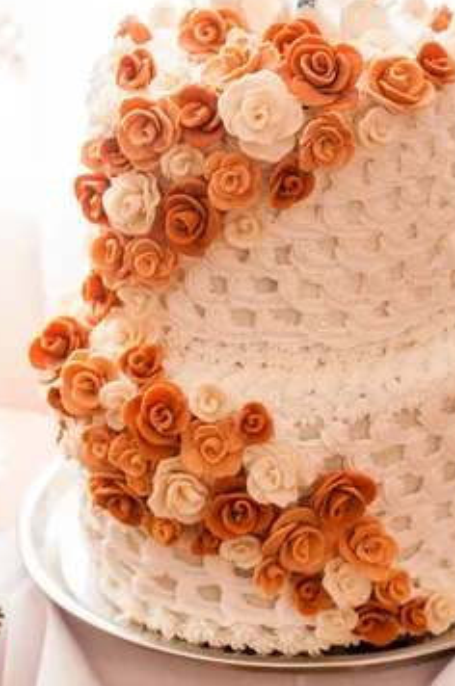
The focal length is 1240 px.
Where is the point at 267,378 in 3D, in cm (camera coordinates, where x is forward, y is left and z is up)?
(107, -3, -3)

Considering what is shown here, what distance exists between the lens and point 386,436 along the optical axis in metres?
1.05

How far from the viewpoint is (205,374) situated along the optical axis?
1.08 m

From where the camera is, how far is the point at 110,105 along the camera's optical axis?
1.09 metres

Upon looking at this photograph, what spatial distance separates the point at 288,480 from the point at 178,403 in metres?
0.12

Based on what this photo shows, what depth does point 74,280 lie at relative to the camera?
6.25 feet

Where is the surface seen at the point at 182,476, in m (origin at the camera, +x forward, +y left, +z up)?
(1.08, 0.04, -0.12)

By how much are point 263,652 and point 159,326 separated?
0.31m

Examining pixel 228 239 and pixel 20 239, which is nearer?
pixel 228 239

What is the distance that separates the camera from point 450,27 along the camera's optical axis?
3.64 feet

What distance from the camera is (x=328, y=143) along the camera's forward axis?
0.99 m

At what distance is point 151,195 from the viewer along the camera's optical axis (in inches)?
41.5

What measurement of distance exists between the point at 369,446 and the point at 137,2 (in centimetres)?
92

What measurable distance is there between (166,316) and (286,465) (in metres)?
0.18

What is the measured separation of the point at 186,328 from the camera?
1097 millimetres

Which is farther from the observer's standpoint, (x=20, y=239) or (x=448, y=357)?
(x=20, y=239)

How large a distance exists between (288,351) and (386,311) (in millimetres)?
93

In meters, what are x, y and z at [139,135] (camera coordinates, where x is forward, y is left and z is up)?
(1.03, 0.07, 0.17)

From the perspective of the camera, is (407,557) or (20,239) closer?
(407,557)

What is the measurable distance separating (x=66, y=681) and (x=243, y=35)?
23.9 inches

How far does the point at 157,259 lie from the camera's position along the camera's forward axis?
3.46ft
